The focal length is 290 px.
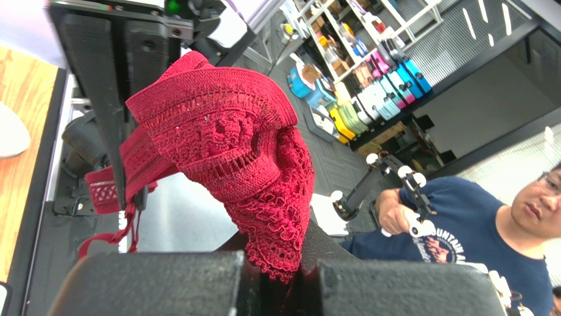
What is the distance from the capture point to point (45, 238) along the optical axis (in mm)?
450

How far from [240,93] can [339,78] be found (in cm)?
447.2

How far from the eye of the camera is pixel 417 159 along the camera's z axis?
436.0 centimetres

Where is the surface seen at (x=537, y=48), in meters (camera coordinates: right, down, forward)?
(3.043, -1.355, 3.389)

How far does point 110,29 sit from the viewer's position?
16.6 centimetres

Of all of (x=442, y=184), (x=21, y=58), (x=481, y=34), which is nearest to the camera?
(x=21, y=58)

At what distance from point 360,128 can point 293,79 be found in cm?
118.5

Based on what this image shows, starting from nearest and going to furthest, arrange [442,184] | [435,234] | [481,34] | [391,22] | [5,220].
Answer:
[5,220], [435,234], [442,184], [481,34], [391,22]

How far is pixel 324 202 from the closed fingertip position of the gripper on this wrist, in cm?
91.4

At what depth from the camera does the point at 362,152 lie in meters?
4.55

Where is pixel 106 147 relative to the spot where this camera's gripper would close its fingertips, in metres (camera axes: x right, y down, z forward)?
(-0.118, -0.028, 0.039)

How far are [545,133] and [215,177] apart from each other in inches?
158.97

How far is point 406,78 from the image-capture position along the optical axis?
11.985ft

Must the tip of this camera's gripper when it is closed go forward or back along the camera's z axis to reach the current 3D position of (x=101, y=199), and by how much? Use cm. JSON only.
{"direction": "forward", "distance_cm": 6.5}

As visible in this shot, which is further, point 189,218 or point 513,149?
point 513,149

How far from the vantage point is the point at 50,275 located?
430 millimetres

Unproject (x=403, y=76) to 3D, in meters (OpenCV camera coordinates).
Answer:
(1.551, -1.094, 3.682)

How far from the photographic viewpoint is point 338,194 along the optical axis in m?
1.03

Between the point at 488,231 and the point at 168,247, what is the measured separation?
0.88 metres

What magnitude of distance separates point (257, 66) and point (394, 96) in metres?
1.82

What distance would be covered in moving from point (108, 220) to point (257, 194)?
56.4cm

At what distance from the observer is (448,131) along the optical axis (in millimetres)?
4004

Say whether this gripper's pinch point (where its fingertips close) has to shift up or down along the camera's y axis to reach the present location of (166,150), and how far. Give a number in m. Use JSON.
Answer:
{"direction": "up", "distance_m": 0.022}

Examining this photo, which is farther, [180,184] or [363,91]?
[363,91]

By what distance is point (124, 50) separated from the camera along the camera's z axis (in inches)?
6.84

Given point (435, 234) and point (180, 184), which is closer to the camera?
point (180, 184)

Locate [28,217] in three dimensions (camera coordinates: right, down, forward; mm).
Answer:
(-411, 91, 451)
